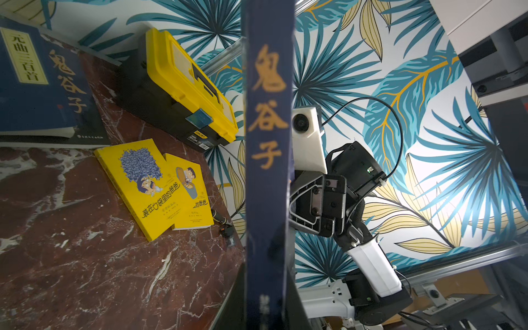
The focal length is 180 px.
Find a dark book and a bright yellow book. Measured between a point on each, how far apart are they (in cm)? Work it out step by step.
Dark book: at (50, 116), depth ≈ 29.4 cm
Bright yellow book: at (147, 184), depth ≈ 44.2 cm
Gap in the image plane ≈ 13.4 cm
Depth gap = 44.2 − 29.4 = 14.8 cm
Straight-line distance = √(gap in the image plane² + depth gap²) = √(13.4² + 14.8²) = 20.0 cm
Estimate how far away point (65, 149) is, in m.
0.33
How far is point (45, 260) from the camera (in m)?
0.26
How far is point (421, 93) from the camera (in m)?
0.63
